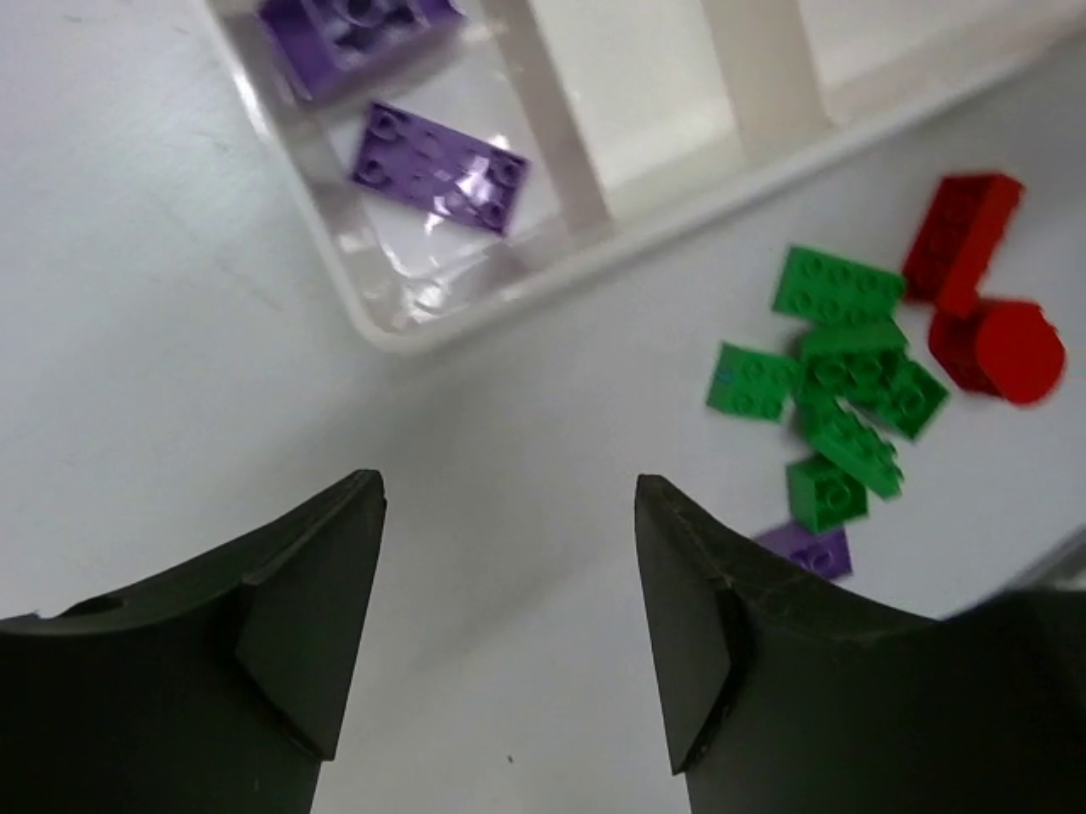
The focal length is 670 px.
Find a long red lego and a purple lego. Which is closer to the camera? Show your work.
Long red lego: pixel (968, 221), depth ≈ 30.6 cm
Purple lego: pixel (438, 170), depth ≈ 25.0 cm
Depths: 25.0 < 30.6
Closer to the camera: purple lego
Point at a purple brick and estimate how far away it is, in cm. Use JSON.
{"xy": [330, 41], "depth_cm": 21.2}
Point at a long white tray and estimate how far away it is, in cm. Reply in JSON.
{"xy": [657, 114], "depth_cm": 28.1}
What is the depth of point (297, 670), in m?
0.10
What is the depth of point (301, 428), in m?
0.29
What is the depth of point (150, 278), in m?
0.26
